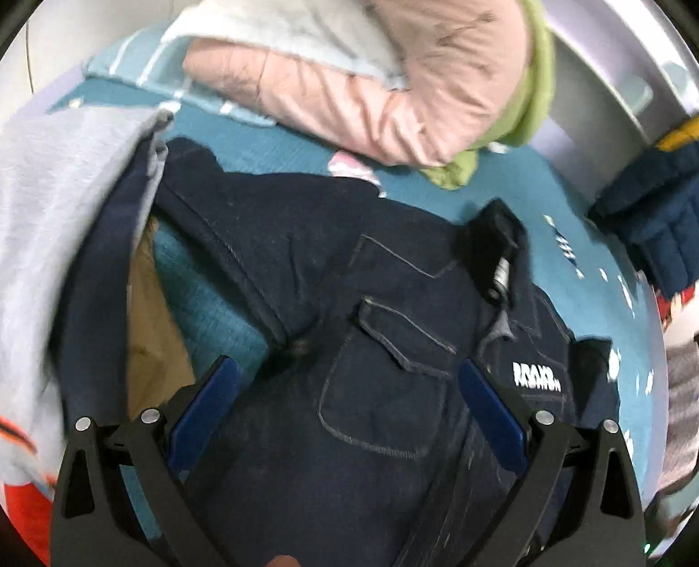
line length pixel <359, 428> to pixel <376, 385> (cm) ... 4
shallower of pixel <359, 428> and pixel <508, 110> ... pixel <359, 428>
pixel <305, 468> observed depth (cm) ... 19
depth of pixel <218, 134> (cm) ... 31
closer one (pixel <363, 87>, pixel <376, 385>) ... pixel <376, 385>
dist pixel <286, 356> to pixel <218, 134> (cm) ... 31
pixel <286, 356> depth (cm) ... 22
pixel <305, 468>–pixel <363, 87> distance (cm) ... 45
